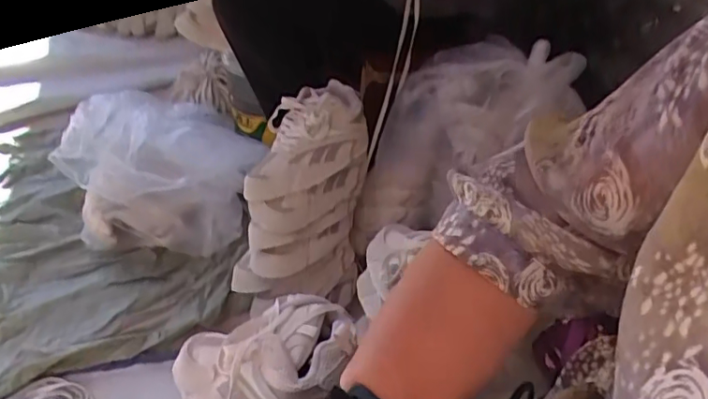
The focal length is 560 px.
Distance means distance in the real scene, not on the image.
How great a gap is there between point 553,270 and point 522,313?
1.17 inches

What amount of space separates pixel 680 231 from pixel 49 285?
40.46 inches

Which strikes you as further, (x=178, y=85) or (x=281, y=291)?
(x=178, y=85)

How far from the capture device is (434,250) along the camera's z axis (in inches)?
12.22

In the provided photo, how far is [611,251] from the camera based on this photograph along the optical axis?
0.892 feet

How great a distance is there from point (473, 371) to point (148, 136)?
3.042ft

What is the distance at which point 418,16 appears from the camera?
1.255 meters

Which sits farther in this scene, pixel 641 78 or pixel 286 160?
pixel 286 160

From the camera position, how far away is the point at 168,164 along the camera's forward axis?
3.454 ft

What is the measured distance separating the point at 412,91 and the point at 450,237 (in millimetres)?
818

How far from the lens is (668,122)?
228 millimetres

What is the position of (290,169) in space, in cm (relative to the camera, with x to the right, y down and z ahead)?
(-9.5, -4.5, 84.7)

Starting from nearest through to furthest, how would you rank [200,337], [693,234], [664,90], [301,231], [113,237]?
[693,234], [664,90], [200,337], [301,231], [113,237]

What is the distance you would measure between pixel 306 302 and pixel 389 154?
68.3 centimetres

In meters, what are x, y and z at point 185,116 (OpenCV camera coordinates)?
(-0.355, -0.175, 1.186)

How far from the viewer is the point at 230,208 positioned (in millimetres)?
1046

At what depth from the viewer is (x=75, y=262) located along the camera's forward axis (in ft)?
3.412

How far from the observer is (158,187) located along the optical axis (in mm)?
995

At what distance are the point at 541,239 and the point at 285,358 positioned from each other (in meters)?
0.316

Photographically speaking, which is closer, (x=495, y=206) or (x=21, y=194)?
(x=495, y=206)

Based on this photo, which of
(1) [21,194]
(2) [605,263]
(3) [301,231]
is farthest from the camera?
(1) [21,194]

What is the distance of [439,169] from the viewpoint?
3.504 ft

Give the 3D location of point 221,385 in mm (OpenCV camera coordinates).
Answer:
(-134, 187, 565)
